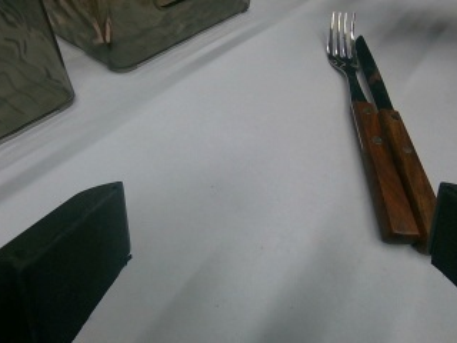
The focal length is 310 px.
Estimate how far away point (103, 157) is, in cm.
15.8
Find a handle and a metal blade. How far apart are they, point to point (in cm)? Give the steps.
Handle: at (392, 205), depth ≈ 15.0 cm
Metal blade: at (370, 70), depth ≈ 23.7 cm
Gap in the image plane ≈ 9.7 cm
Depth gap = 23.7 - 15.0 = 8.7 cm
Straight-line distance = √(gap in the image plane² + depth gap²) = √(9.7² + 8.7²) = 13.0 cm
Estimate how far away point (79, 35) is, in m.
0.198
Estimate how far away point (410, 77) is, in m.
0.251
